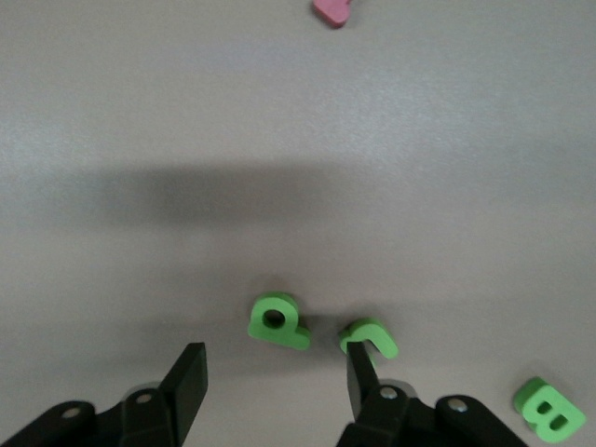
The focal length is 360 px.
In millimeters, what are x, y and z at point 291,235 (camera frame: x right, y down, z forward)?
(-4, 5, 178)

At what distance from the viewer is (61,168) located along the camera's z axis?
175mm

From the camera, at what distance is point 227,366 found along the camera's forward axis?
19.1cm

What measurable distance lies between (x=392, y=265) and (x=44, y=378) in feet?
0.64

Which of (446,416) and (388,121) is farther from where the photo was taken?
(388,121)

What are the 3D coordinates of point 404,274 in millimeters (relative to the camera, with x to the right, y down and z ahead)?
(52, 25, 180)

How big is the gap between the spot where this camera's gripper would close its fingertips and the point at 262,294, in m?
0.03

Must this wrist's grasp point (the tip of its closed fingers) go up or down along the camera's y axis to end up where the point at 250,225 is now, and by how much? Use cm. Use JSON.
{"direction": "up", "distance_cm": 5.9}

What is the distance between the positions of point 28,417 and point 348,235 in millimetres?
203

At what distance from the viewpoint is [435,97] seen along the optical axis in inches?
6.53

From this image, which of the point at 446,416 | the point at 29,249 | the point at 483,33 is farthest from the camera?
the point at 29,249

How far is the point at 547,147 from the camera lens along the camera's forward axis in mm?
168

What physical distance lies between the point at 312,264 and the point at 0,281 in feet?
0.53

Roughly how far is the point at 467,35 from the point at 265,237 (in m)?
0.13

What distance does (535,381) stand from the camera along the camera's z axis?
0.610ft

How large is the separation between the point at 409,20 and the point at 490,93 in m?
0.05

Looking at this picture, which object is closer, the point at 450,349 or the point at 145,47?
the point at 145,47

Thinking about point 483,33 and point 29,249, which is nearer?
point 483,33

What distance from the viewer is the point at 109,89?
168mm

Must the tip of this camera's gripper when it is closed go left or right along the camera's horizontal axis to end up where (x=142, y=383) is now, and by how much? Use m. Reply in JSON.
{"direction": "left", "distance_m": 0.075}

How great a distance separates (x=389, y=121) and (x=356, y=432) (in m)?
0.13

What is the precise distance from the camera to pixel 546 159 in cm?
16.9

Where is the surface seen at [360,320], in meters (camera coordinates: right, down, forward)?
(0.031, 0.049, 0.182)

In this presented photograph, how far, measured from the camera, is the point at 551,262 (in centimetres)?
17.7

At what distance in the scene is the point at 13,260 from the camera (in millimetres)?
183

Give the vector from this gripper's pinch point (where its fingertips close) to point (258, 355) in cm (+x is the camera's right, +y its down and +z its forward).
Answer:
(-1.1, 0.9, 2.5)

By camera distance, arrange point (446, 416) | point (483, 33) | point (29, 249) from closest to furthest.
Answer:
point (446, 416) → point (483, 33) → point (29, 249)
